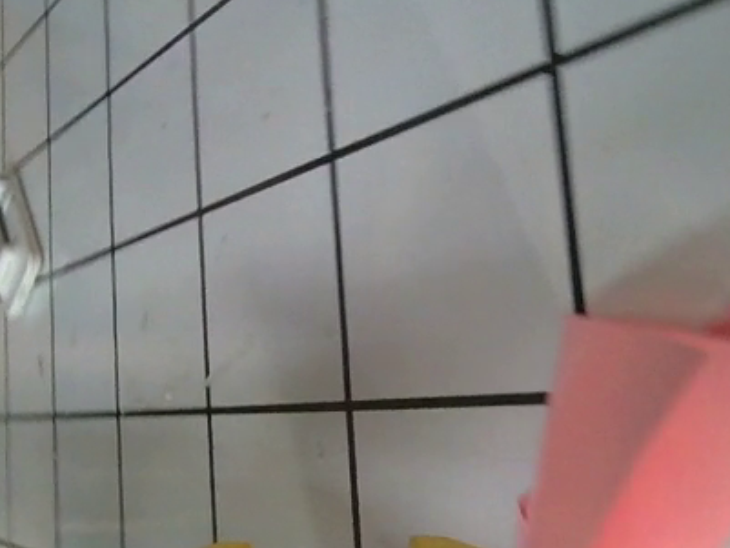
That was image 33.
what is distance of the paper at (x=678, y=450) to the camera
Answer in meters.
0.190
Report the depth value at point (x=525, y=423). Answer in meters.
0.223
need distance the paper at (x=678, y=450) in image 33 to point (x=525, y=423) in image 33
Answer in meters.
0.046
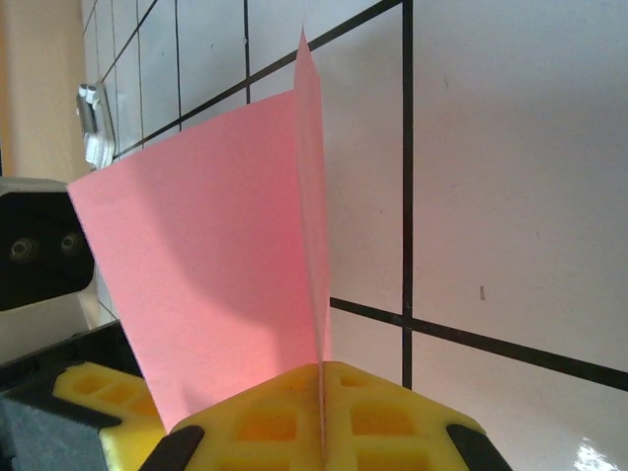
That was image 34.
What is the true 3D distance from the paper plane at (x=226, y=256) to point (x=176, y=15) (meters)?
0.238
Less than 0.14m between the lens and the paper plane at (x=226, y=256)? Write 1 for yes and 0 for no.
1
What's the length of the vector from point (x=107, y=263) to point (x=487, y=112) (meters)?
0.106
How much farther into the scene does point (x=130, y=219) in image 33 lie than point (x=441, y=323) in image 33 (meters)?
0.169
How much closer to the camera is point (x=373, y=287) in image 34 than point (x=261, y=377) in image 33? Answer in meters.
0.185
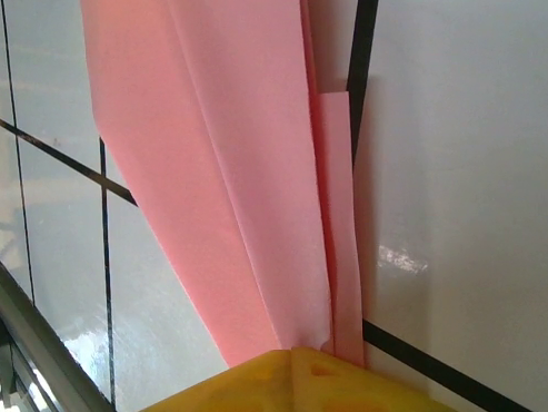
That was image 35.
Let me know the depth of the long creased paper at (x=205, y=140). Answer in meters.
0.103
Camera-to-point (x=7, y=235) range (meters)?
0.271
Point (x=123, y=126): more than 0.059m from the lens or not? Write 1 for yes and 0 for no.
1
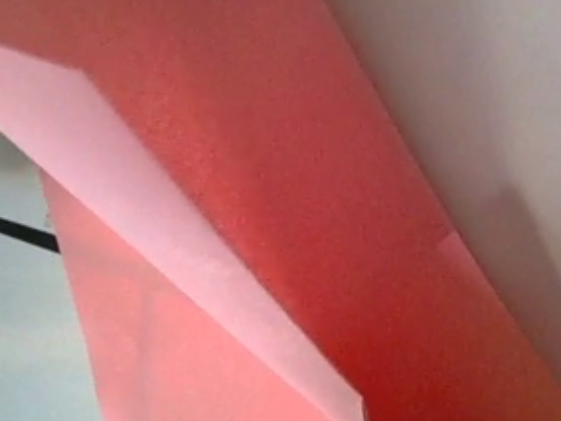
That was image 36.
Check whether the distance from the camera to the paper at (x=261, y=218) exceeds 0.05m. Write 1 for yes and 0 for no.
1
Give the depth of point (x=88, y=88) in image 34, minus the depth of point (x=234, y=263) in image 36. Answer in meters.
0.357
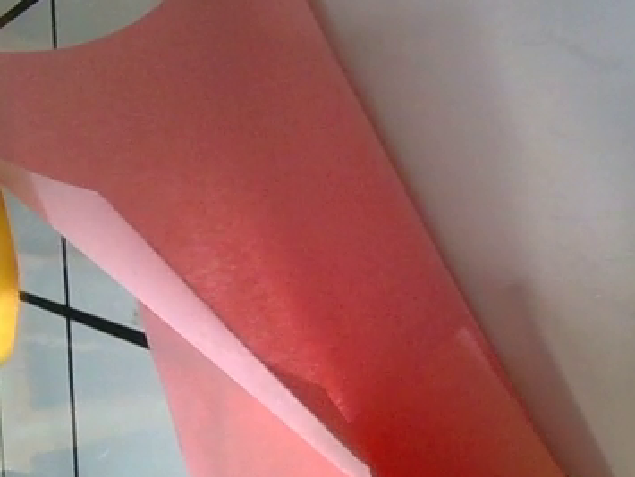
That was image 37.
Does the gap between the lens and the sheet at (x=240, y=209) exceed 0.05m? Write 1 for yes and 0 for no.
1
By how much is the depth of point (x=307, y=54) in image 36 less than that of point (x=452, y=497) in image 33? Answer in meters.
0.129
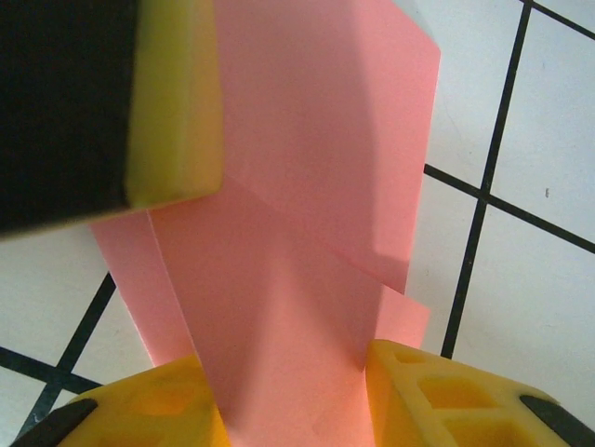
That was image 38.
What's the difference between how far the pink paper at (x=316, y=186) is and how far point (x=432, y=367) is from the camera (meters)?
0.042
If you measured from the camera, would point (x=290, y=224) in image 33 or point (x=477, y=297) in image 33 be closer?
point (x=477, y=297) in image 33
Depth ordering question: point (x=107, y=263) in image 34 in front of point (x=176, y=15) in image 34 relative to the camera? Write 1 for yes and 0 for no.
1
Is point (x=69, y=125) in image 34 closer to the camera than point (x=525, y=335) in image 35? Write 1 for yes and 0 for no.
0
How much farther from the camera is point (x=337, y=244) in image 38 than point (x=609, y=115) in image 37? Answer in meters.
0.037
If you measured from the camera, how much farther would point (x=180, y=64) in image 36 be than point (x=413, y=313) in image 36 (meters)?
0.021
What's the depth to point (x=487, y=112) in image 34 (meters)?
0.098
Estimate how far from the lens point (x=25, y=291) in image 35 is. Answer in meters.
0.260
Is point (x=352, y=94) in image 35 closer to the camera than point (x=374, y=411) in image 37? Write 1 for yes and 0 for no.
1
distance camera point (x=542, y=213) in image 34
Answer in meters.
0.089
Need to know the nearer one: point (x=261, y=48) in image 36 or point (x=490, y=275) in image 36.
point (x=490, y=275) in image 36
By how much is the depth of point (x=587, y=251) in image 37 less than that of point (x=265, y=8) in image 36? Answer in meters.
0.038
